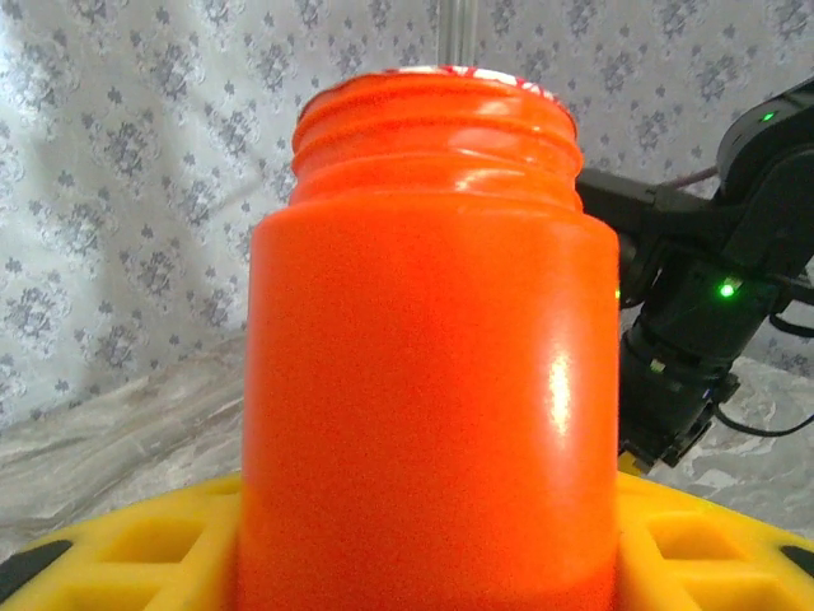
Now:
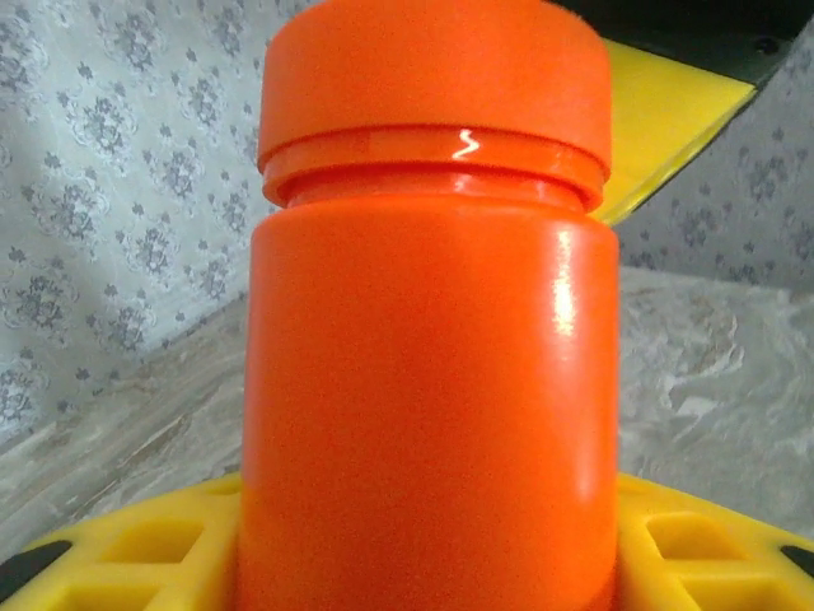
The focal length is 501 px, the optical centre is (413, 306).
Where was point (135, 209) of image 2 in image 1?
[243, 206]
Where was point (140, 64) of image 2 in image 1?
[273, 86]
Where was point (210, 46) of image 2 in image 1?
[332, 75]
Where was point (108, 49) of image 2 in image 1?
[251, 71]
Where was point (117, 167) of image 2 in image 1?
[237, 169]
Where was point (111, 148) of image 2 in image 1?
[236, 153]
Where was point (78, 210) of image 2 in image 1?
[199, 201]
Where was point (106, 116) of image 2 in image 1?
[237, 126]
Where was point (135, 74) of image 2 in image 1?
[267, 94]
